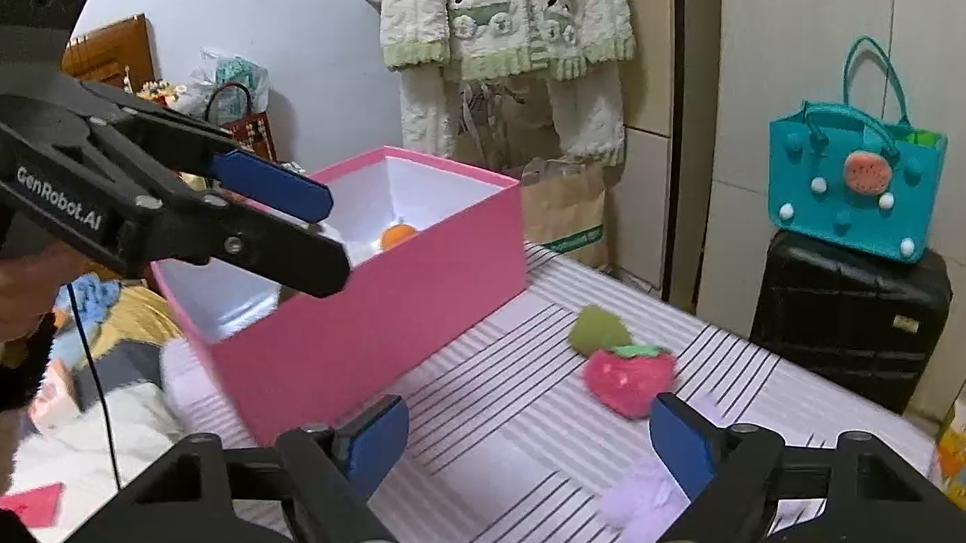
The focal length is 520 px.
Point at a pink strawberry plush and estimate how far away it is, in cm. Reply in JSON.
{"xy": [625, 378], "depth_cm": 33.1}
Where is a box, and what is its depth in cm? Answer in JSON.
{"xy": [304, 359], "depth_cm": 30.8}
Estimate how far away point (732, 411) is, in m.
0.34
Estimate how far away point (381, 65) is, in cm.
143.2
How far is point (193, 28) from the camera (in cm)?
102.5
